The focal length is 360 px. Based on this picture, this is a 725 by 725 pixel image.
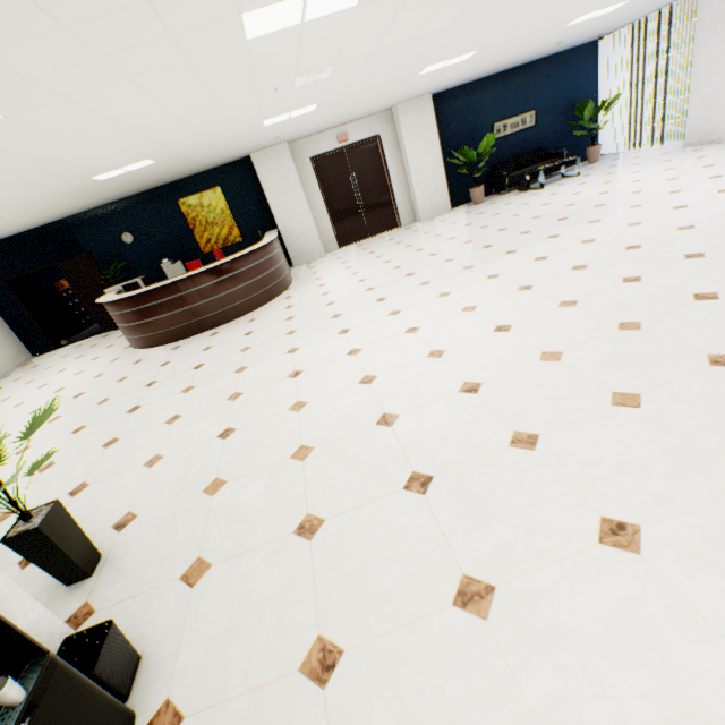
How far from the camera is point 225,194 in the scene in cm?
983

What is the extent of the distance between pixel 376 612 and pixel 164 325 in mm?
6911

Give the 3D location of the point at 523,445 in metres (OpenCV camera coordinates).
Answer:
(1.05, 0.54, 2.35)

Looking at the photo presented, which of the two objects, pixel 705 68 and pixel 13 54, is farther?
pixel 705 68

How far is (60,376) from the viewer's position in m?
7.60

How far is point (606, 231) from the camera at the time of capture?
536 cm

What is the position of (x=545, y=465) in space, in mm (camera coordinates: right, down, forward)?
(1098, 615, 2176)

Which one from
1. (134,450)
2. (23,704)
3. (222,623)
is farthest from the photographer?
(134,450)

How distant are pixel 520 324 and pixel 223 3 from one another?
3482 mm

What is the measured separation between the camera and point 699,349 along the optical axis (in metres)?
2.64

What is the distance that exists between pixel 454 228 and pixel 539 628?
8.51 meters

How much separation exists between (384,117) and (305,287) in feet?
18.6

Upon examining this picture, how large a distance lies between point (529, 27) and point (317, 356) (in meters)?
6.53

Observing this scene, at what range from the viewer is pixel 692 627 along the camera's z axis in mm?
1365

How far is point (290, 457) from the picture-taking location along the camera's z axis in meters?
2.97

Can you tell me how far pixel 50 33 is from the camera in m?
2.08

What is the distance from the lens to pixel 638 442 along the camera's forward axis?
2121 millimetres

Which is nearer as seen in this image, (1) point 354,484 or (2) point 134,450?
(1) point 354,484

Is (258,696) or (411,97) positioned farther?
(411,97)

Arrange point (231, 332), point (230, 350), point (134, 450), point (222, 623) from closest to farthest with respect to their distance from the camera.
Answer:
point (222, 623), point (134, 450), point (230, 350), point (231, 332)

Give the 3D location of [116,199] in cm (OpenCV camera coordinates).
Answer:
(-627, -414, 923)

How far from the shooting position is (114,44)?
242cm

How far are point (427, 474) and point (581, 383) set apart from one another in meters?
1.37
